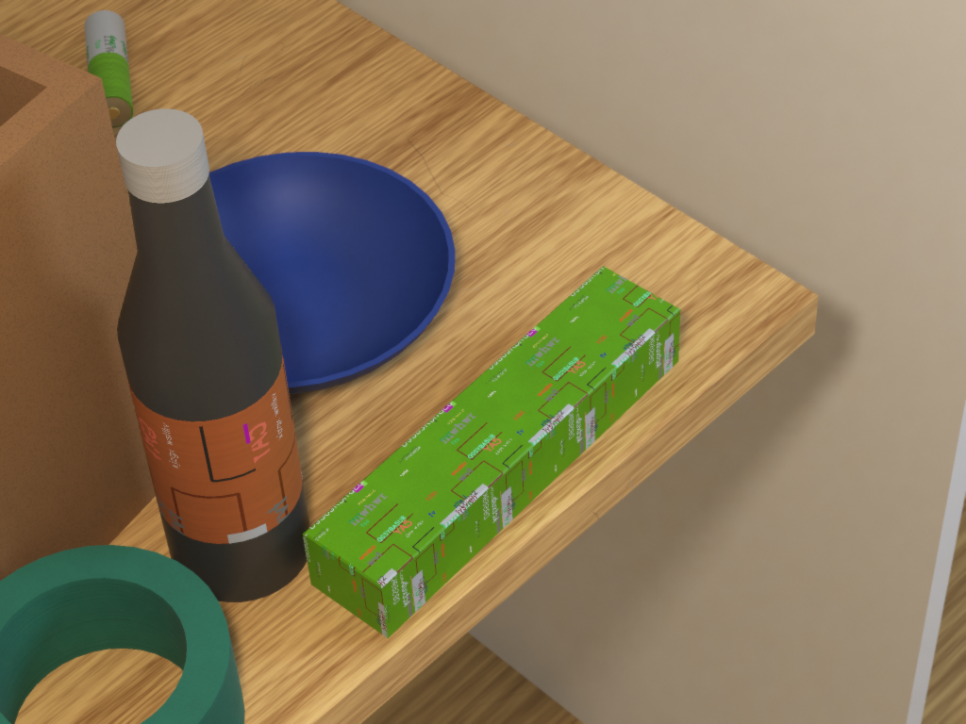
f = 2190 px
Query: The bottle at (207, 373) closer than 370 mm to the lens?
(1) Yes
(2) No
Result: 2
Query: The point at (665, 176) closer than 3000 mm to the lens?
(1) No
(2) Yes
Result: 2
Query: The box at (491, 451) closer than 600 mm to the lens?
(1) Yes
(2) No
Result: 2
